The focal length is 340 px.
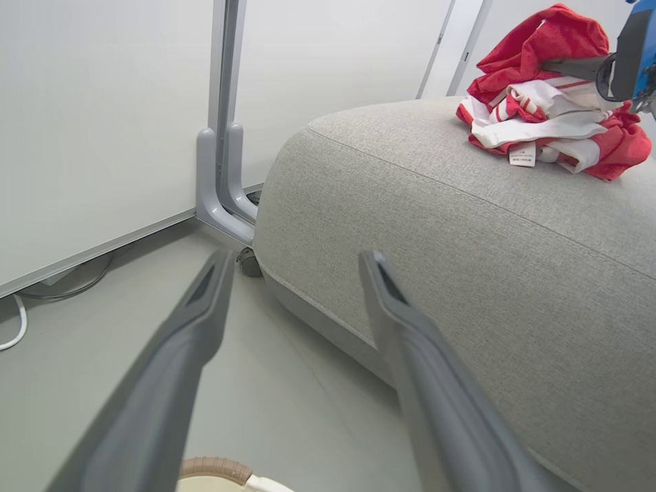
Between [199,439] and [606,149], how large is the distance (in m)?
0.574

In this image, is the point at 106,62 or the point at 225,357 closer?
the point at 106,62

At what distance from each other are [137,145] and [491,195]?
19.54 inches

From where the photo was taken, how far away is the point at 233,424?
16.95 inches

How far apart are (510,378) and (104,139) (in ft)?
1.918

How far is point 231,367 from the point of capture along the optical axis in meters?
0.495

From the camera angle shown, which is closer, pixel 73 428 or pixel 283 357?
pixel 73 428

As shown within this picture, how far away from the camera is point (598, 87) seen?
33.5 cm

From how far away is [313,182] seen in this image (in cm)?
40.5

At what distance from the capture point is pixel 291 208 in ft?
1.428

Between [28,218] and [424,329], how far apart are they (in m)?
0.536

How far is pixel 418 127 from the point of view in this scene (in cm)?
42.3

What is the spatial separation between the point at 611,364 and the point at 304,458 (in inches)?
13.55

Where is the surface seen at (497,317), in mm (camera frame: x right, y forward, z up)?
(162, 327, -68)

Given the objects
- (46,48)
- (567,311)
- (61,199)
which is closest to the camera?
(567,311)

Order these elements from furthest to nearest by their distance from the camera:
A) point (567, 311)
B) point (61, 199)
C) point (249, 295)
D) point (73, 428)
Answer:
point (249, 295), point (61, 199), point (73, 428), point (567, 311)

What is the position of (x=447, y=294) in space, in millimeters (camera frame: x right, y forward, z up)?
(121, 348, -50)

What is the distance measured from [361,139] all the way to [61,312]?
1.730ft

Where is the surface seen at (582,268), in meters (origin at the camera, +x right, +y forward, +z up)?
(0.217, 0.291, -0.019)

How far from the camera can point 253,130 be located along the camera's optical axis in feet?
2.350

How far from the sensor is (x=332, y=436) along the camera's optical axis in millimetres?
450

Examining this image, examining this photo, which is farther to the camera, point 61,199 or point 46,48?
point 61,199

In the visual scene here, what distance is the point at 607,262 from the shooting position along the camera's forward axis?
11.32 inches
